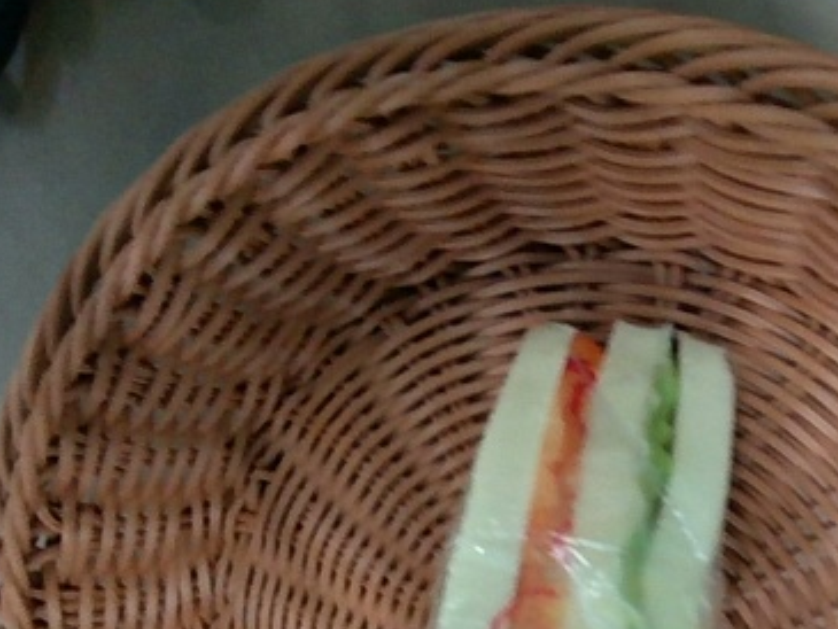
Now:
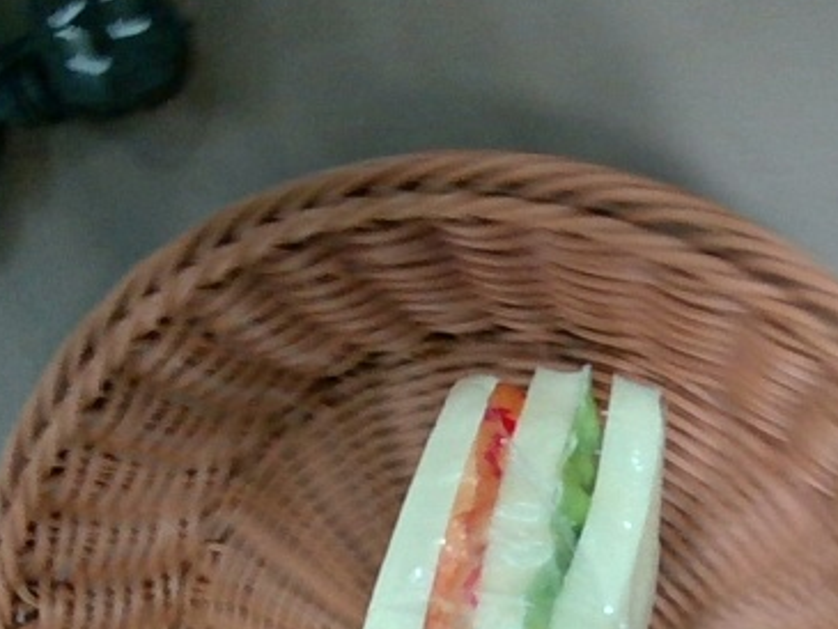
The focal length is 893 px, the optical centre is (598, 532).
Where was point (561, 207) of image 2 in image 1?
[724, 91]
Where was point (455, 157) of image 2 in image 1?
[586, 15]
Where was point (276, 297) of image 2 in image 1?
[349, 186]
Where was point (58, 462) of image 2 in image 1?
[85, 368]
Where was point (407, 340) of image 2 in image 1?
[498, 249]
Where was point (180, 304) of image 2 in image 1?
[234, 185]
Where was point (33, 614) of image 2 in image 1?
[55, 539]
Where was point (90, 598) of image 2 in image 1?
[120, 523]
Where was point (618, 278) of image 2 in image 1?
[782, 192]
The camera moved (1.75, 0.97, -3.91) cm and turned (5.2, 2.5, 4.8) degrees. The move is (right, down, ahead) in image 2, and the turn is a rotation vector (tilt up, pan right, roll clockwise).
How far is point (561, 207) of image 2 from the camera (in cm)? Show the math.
In image 1: (724, 91)
Lens distortion: small
With the camera's turn undone = (724, 91) rotated by (-5.2, -2.5, -4.8) degrees = (648, 182)
Parallax in x = 648 - 561 = 87 px
Pixels from centre = 648 - 598 = 50 px
Depth = (focal length * move right - pixels from centre * move ahead) / parallax = (893 * 1.75 - 50 * (-3.91)) / 87 = (1562.75 - (-195.5)) / 87 = 1758.25 / 87 = 20.2 cm
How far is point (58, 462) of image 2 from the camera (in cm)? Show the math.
In image 1: (85, 368)
Lens distortion: small
With the camera's turn undone = (85, 368) rotated by (-5.2, -2.5, -4.8) degrees = (29, 493)
Parallax in y = 493 - 462 = 31 px
Pixels from centre = 493 - 532 = -39 px
Depth = (focal length * move down - pixels from centre * move ahead) / parallax = (893 * 0.97 - (-39) * (-3.91)) / 31 = (866.21 - 152.49) / 31 = 713.72 / 31 = 23.0 cm
